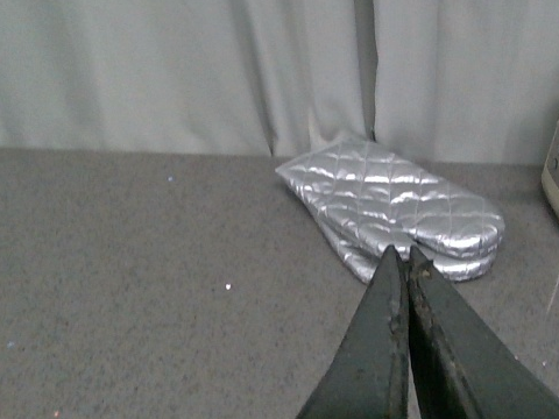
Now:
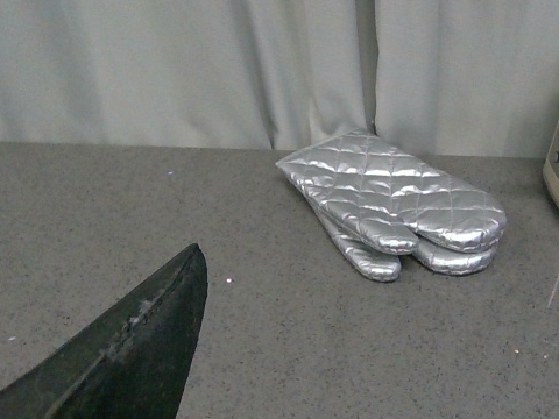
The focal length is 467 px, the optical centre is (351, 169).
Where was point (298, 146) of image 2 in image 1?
[298, 152]
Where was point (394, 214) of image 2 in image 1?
[393, 221]
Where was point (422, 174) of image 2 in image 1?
[421, 180]
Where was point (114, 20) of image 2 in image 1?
[115, 27]
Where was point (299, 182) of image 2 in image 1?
[299, 188]
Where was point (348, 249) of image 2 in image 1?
[347, 255]
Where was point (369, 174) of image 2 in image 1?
[368, 180]
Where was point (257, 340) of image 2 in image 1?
[256, 346]
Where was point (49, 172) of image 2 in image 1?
[49, 178]
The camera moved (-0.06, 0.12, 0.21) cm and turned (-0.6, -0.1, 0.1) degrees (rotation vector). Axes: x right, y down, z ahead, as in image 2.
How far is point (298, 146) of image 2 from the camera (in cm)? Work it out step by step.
In image 1: (298, 152)
Lens distortion: small
With the camera's turn undone = (298, 152) rotated by (0.6, 0.1, -0.1) degrees = (299, 147)
Parallax in x = 299 - 298 = 1 px, too small to triangulate
Depth ≈ 70.9 cm
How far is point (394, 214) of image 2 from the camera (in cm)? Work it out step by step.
In image 1: (393, 221)
Lens distortion: small
With the camera's turn undone = (393, 221) rotated by (0.6, 0.1, -0.1) degrees = (394, 216)
Parallax in y = 216 - 214 = 2 px, too small to triangulate
Depth ≈ 53.1 cm
